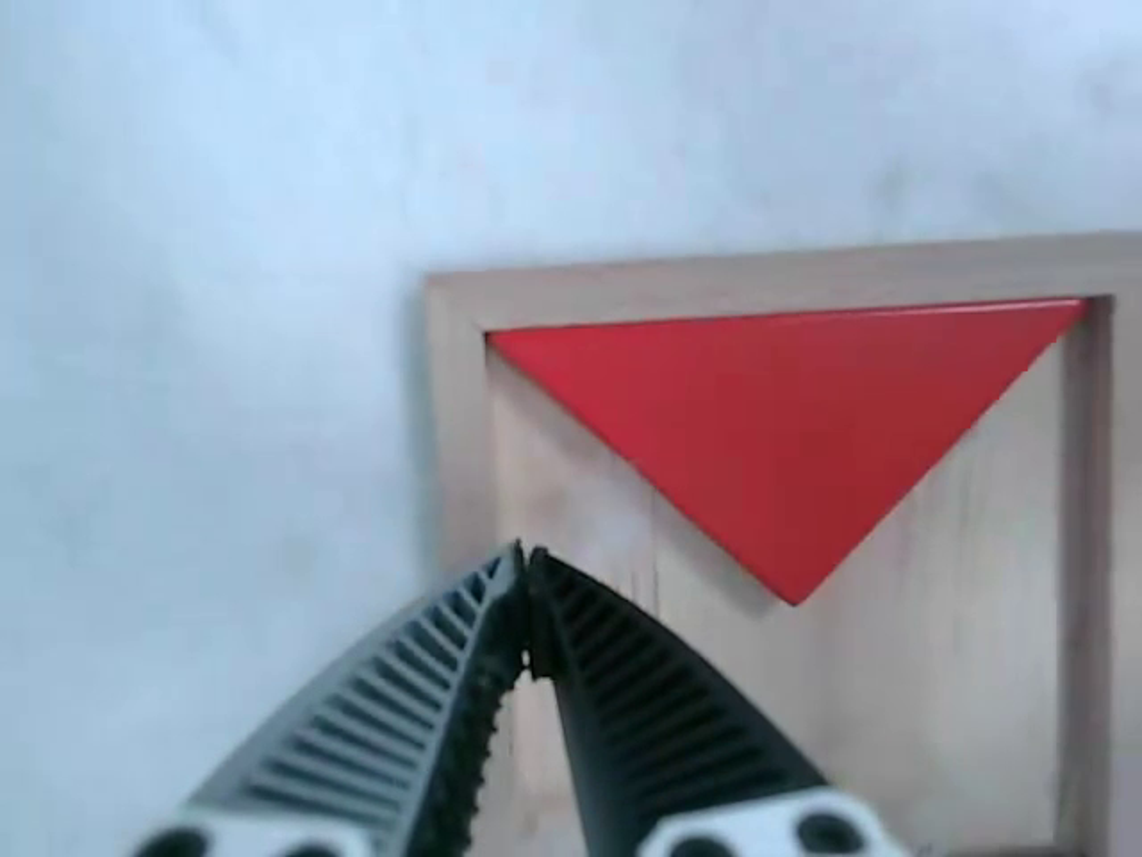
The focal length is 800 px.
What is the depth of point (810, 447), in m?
0.135
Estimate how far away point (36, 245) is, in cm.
13.4
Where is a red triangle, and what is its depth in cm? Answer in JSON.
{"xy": [794, 413], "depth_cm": 13.4}
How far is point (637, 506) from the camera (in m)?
0.139
